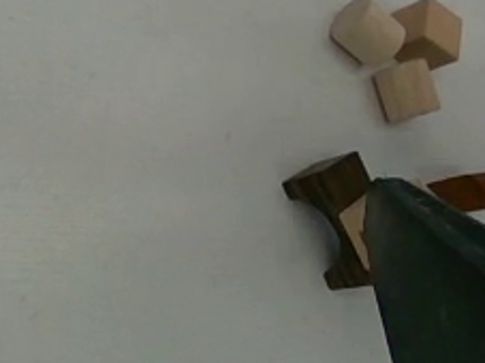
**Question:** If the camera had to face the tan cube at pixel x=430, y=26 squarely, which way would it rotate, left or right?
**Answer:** Right.

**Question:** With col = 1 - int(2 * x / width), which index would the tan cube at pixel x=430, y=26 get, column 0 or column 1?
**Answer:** Column 0.

